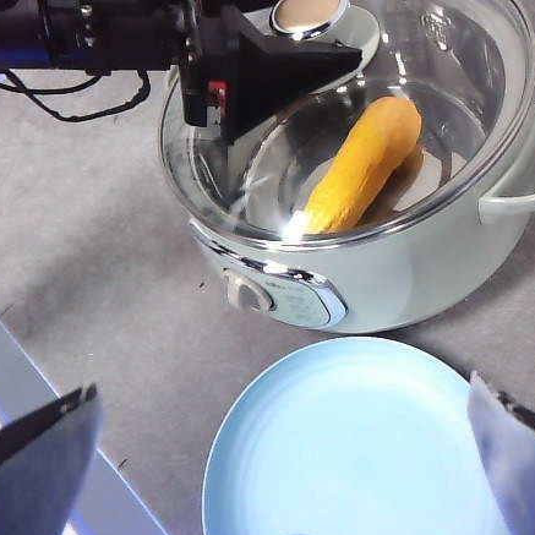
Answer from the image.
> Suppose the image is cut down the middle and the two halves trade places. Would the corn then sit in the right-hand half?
No
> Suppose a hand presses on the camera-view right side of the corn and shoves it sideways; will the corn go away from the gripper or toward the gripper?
Toward the gripper
